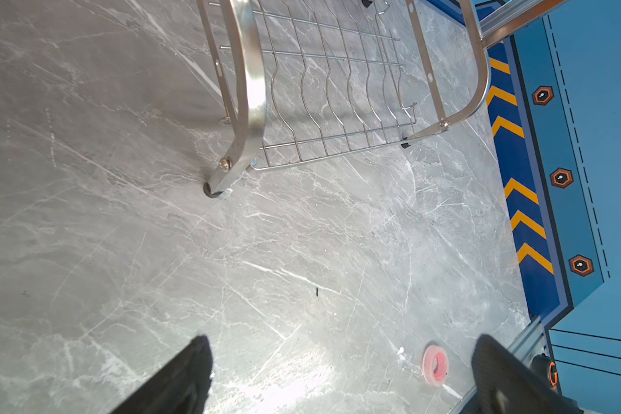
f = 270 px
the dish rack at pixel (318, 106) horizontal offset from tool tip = 1.2 inches left.
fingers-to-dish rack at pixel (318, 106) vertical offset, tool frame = 1.2 inches up.
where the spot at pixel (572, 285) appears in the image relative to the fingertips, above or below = Above.
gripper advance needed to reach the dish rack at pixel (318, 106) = 12.0 inches.
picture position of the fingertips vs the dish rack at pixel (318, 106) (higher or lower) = Lower.
